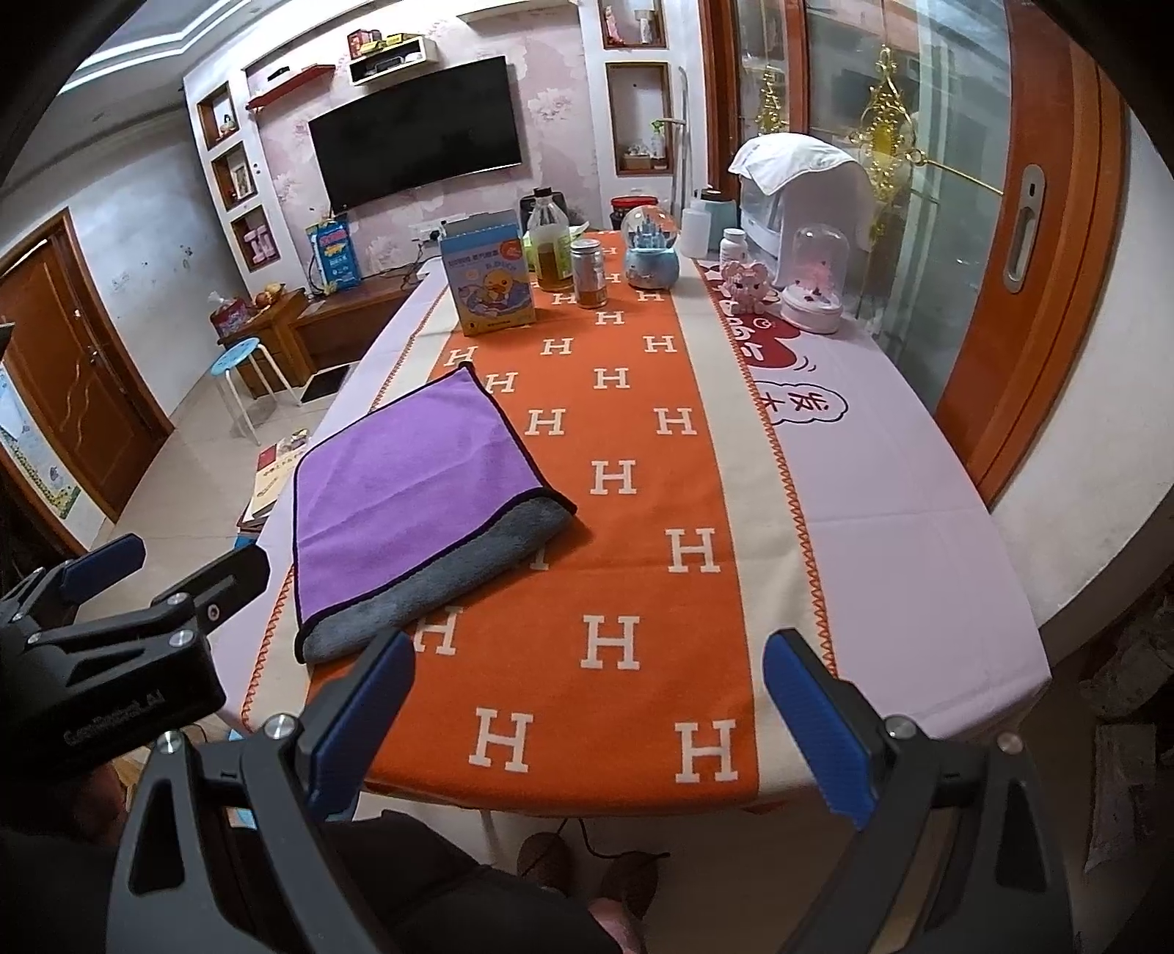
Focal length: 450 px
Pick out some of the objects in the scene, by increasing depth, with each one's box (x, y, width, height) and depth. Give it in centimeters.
1. orange table runner: [368, 274, 399, 539], 32.6 cm
2. purple cloth: [294, 365, 253, 262], 47.9 cm
3. blue cartoon box: [440, 211, 95, 125], 58.8 cm
4. snow globe: [780, 223, 70, 111], 60.6 cm
5. pink elephant figurine: [721, 262, 51, 53], 63.3 cm
6. silver can: [571, 238, 37, 72], 66.6 cm
7. clear plastic bottle: [527, 187, 45, 104], 67.1 cm
8. snow globe: [620, 205, 59, 86], 68.0 cm
9. blue stool: [209, 337, 84, 109], 166.7 cm

